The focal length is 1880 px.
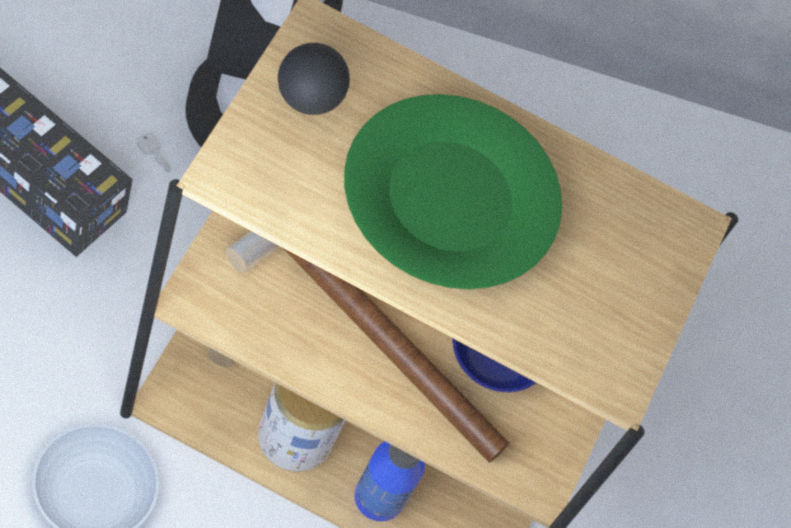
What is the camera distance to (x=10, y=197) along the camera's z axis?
6.177ft

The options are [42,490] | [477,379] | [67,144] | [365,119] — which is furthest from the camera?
[67,144]

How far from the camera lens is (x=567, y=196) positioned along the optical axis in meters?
1.506

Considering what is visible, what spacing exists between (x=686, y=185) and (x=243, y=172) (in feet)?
2.503

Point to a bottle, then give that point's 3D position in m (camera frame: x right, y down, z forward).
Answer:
(387, 483), at (-0.007, 0.201, 1.728)

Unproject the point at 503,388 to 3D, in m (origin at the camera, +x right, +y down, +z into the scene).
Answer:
(0.093, 0.109, 1.636)

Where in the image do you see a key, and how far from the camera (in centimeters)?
[152, 148], 194.9 centimeters

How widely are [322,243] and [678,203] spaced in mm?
301

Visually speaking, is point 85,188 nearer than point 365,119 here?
No

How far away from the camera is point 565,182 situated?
1.512 m

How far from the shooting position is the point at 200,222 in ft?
6.313

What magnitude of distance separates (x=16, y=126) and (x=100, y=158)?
0.088 m

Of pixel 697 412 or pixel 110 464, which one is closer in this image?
pixel 110 464

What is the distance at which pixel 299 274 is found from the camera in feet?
5.468

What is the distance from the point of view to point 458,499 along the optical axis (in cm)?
183.3

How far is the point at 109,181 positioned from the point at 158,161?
108mm

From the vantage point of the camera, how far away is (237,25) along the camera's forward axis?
71.02 inches

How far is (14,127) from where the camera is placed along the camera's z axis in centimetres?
185.0

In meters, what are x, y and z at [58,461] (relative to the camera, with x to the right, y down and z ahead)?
(-0.315, 0.184, 1.757)
